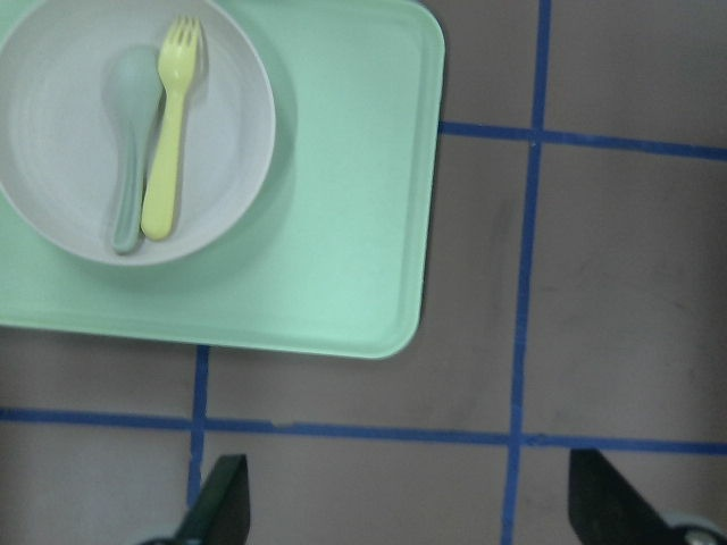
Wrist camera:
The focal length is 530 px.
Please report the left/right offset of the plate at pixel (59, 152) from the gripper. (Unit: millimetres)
Estimate: 239 millimetres to the left.

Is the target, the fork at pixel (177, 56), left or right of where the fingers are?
I'm going with left.

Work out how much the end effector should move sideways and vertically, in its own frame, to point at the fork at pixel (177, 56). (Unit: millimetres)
Shift 149 millimetres to the left and 191 millimetres up.

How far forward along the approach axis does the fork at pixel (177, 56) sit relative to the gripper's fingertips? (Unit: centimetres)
Estimated 23.7 centimetres.

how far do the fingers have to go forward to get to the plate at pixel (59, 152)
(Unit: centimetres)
23.7 centimetres more.

